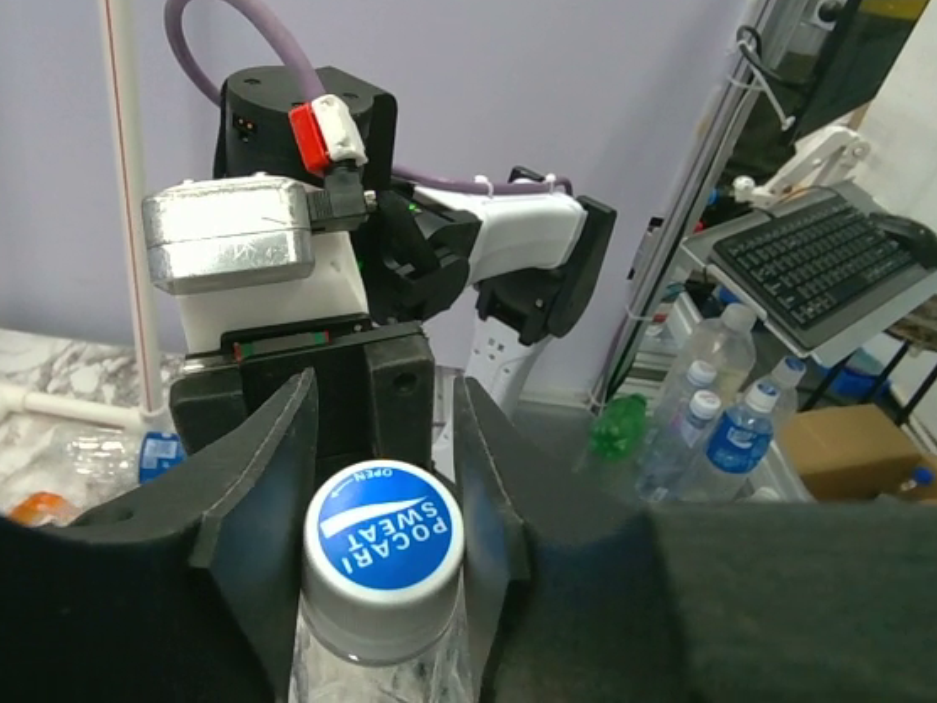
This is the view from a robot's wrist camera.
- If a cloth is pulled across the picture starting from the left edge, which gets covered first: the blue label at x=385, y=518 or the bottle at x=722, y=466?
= the blue label
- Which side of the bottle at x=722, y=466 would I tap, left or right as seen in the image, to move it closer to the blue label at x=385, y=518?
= right
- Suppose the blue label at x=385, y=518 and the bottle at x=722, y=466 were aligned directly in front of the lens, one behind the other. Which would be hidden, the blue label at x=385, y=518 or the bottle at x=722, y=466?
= the bottle
